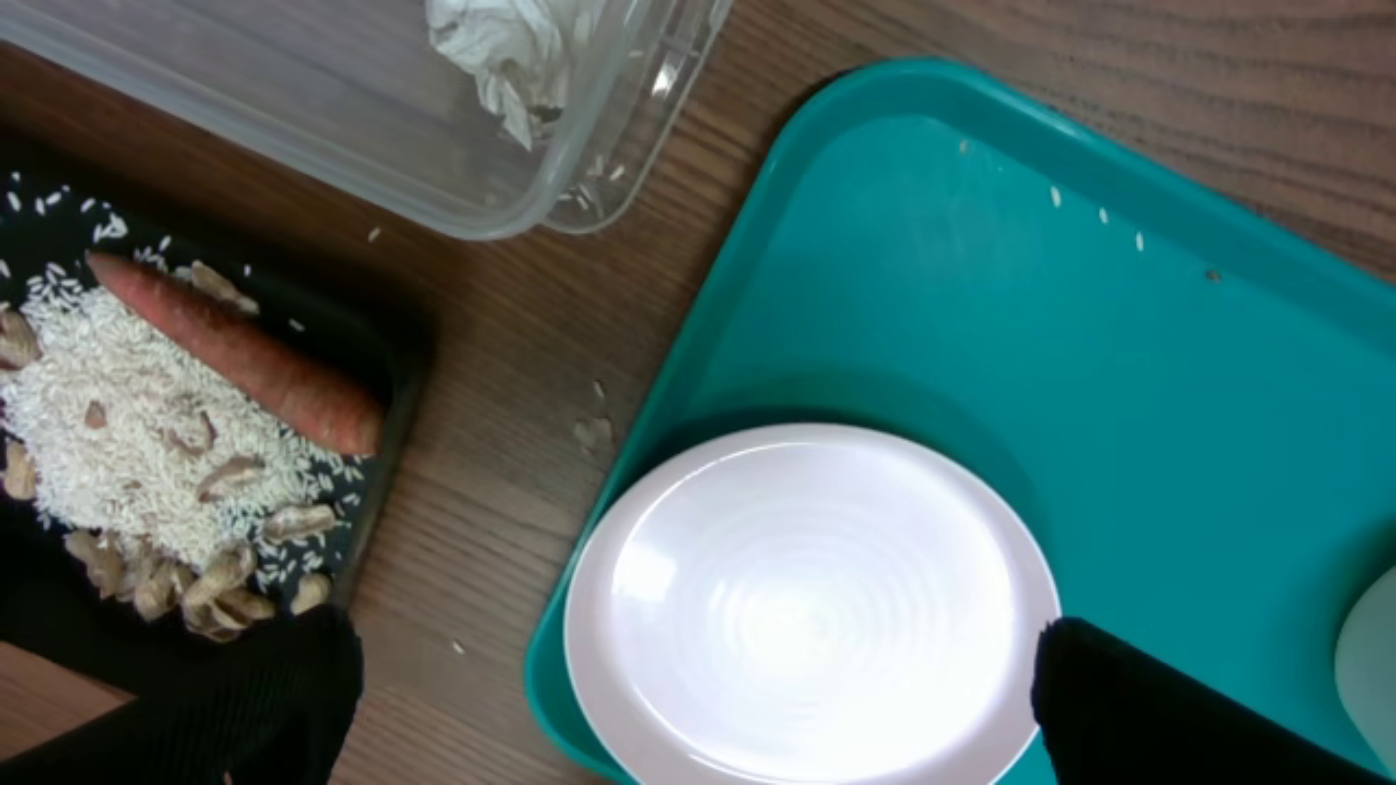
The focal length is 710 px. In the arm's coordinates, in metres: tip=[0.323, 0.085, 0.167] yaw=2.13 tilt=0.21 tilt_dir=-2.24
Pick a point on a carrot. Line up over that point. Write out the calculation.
Carrot: at (302, 391)
Spot straight below the gripper: (732, 365)
Error right in the image ≈ -0.152 m
Error up in the image ≈ -0.007 m
Image right, in the arm's axes = (cos(yaw), sin(yaw)) = (cos(2.13), sin(2.13)) = (-0.531, 0.848)
Image up, in the arm's axes = (-sin(yaw), cos(yaw)) = (-0.848, -0.531)
Move = error right × image right + error up × image up = -0.152 × (-0.531, 0.848) + (-0.007) × (-0.848, -0.531) = (0.087, -0.125) m
Target = tip + move = (0.323, 0.085) + (0.087, -0.125) = (0.410, -0.040) m
Distance to move = √(0.087² + (-0.125)²) = 0.152 m
Already lined up (within 0.02 m)? 0.152 ≥ 0.02, so no
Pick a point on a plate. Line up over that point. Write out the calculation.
Plate: at (812, 600)
Spot straight below the gripper: (732, 365)
Error right in the image ≈ 0.034 m
Error up in the image ≈ -0.097 m
Image right, in the arm's axes = (cos(yaw), sin(yaw)) = (cos(2.13), sin(2.13)) = (-0.531, 0.848)
Image up, in the arm's axes = (-sin(yaw), cos(yaw)) = (-0.848, -0.531)
Move = error right × image right + error up × image up = 0.034 × (-0.531, 0.848) + (-0.097) × (-0.848, -0.531) = (0.064, 0.080) m
Target = tip + move = (0.323, 0.085) + (0.064, 0.080) = (0.387, 0.165) m
Distance to move = √(0.064² + 0.080²) = 0.102 m
Already lined up (within 0.02 m)? 0.102 ≥ 0.02, so no
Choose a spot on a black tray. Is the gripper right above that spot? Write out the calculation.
Black tray: at (79, 631)
Spot straight below the gripper: (732, 365)
Error right in the image ≈ -0.281 m
Error up in the image ≈ -0.124 m
Image right, in the arm's axes = (cos(yaw), sin(yaw)) = (cos(2.13), sin(2.13)) = (-0.531, 0.848)
Image up, in the arm's axes = (-sin(yaw), cos(yaw)) = (-0.848, -0.531)
Move = error right × image right + error up × image up = -0.281 × (-0.531, 0.848) + (-0.124) × (-0.848, -0.531) = (0.254, -0.172) m
Target = tip + move = (0.323, 0.085) + (0.254, -0.172) = (0.577, -0.087) m
Distance to move = √(0.254² + (-0.172)²) = 0.307 m
Lined up (within 0.02 m)? 0.307 ≥ 0.02, so no
